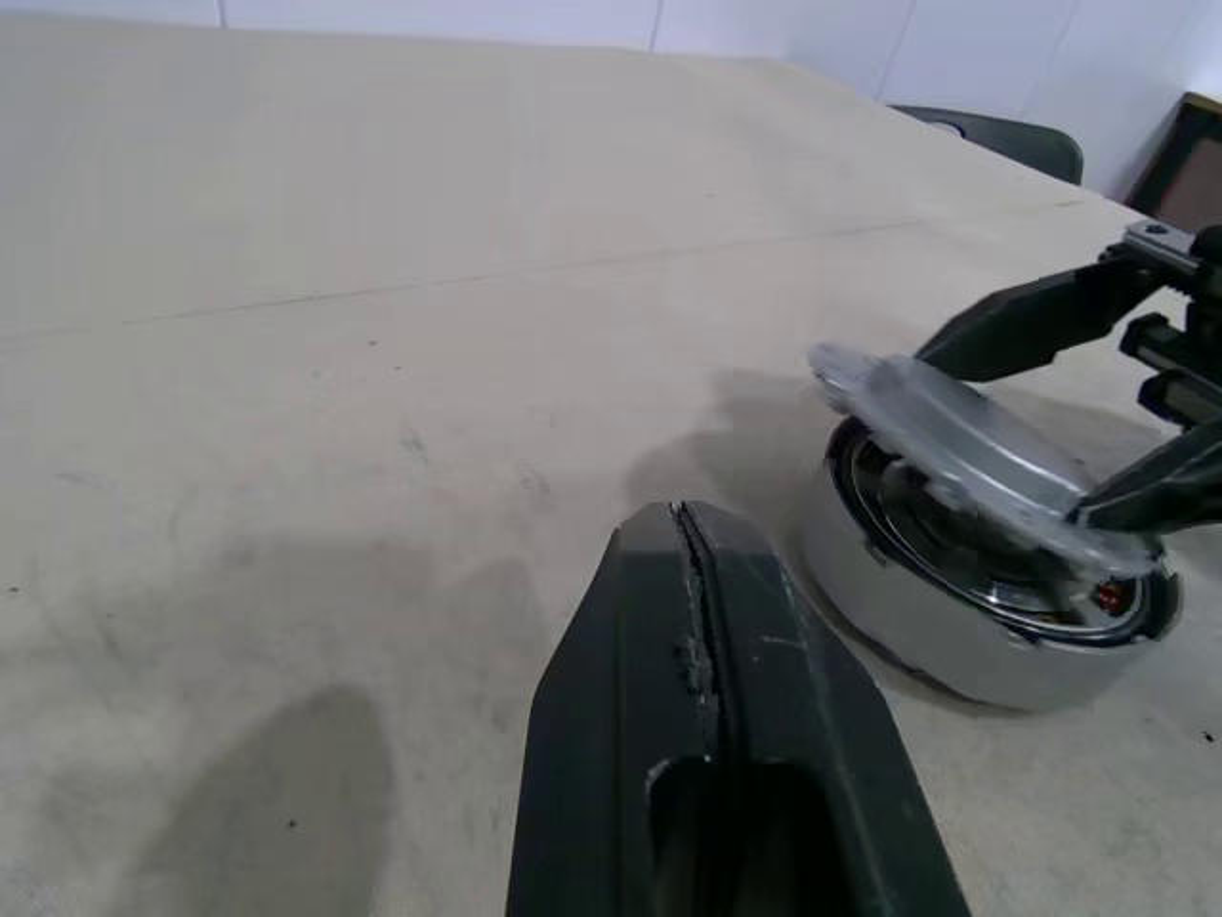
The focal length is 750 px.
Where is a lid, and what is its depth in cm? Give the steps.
Location: (974, 447)
Opposite edges: (816, 346), (1145, 573)
Span in pixels = √((1145 − 816)² + (573 − 346)²) = 400 px
Physical span ≈ 9.4 cm
Distance from the camera = focal length × physical span / span in pixels = 750 × 9.4 / 400 = 17.6 cm
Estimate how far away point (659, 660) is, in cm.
6.5
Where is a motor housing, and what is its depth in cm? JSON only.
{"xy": [955, 619], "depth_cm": 16.3}
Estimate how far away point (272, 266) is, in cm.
27.1
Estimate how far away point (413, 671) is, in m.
0.155
